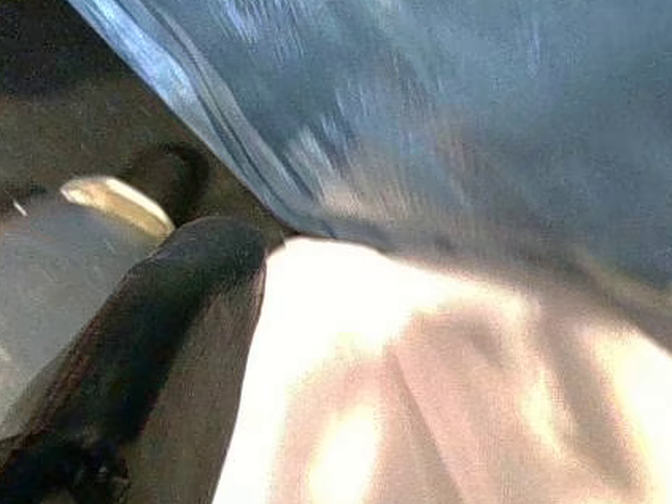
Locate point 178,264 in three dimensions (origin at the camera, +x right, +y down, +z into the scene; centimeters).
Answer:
(-1.9, 0.1, 8.0)

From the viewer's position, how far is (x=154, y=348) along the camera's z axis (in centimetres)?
6.7

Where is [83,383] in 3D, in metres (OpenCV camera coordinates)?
(-0.024, 0.012, 0.063)

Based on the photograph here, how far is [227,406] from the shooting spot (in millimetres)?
81

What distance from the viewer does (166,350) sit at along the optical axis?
67 millimetres

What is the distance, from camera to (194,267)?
0.080 m

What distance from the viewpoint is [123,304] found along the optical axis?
7.0 centimetres

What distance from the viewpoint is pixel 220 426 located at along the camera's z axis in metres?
0.078

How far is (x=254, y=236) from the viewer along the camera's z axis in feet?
0.312

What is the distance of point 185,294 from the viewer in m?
0.075

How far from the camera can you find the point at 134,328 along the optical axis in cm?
6.8
